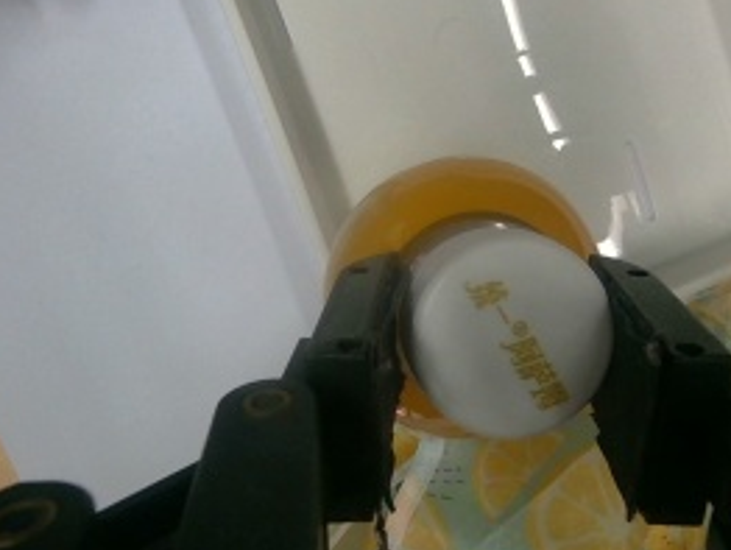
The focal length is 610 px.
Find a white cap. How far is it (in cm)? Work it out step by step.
Pixel: (509, 342)
Edge pixels: (507, 227), (507, 436)
Apparent span = 436 - 227 = 209 px
Real span ~ 3.2 cm
Distance = focal length * real span / apparent span = 610 * 3.2 / 209 = 9.3 cm
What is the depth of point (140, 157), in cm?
23.5
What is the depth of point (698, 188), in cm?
26.0
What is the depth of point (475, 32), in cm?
24.4
